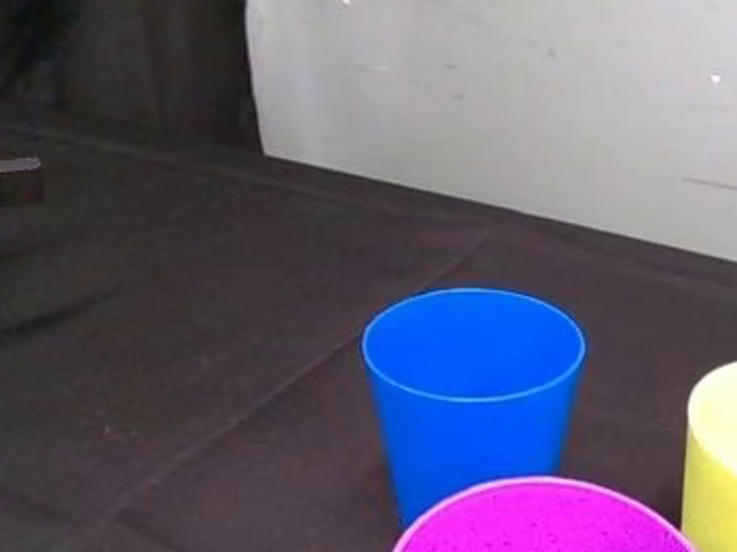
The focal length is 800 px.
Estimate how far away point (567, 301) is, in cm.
42.6
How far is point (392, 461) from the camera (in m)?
0.241
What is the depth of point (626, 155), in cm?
74.6
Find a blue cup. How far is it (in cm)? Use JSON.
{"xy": [474, 366], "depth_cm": 27.1}
